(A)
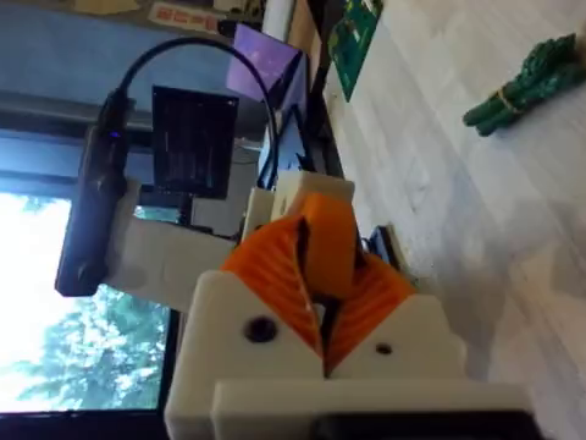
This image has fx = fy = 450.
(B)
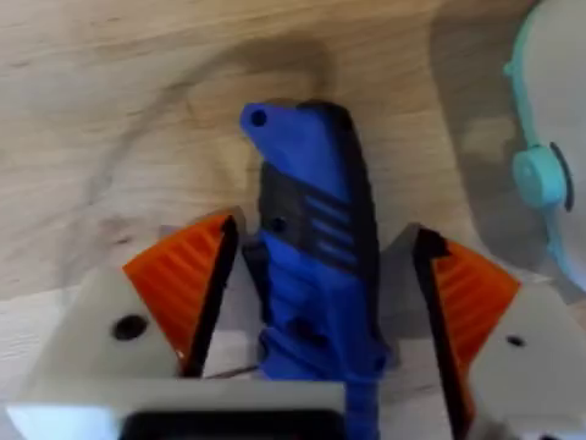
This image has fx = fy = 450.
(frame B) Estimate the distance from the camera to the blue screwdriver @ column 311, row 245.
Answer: about 0.19 m
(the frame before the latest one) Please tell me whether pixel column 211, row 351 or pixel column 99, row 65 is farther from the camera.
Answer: pixel column 99, row 65
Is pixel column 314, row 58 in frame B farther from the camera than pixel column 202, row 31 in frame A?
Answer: no
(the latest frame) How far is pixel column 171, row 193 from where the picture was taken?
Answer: about 0.20 m
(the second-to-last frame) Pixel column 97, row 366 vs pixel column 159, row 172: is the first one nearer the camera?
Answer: no
